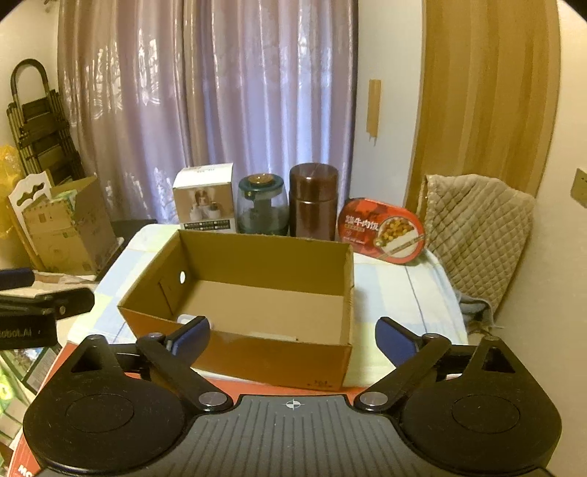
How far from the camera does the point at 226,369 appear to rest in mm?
378

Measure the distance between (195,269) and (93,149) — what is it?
61.34 inches

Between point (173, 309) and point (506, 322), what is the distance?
1.049 m

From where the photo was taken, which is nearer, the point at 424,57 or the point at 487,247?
the point at 424,57

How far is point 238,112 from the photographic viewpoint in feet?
4.279

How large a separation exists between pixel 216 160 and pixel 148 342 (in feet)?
4.924

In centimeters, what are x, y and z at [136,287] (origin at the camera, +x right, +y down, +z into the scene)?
(-24.4, 5.2, 37.6)

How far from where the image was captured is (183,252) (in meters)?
0.520

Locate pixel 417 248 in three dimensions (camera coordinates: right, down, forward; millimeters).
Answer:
(277, -10, 567)

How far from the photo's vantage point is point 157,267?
1.421ft

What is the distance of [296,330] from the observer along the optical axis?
1.537 feet

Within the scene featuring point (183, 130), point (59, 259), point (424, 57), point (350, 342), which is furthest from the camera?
point (183, 130)

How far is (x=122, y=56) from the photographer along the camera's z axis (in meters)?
1.014

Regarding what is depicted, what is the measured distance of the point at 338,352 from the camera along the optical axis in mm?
302

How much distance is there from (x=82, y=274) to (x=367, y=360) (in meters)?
1.281

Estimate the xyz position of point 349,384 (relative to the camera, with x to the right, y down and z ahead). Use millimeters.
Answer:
(86, 199, 379)

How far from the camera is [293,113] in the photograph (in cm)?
125.1

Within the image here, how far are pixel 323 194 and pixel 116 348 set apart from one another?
53.0 cm

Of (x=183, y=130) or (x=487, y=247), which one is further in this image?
(x=183, y=130)

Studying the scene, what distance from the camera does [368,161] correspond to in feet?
3.385

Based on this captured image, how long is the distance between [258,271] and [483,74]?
0.719 metres

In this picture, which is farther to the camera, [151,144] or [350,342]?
[151,144]

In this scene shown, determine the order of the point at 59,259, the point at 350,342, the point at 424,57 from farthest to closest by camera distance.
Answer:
the point at 59,259, the point at 424,57, the point at 350,342
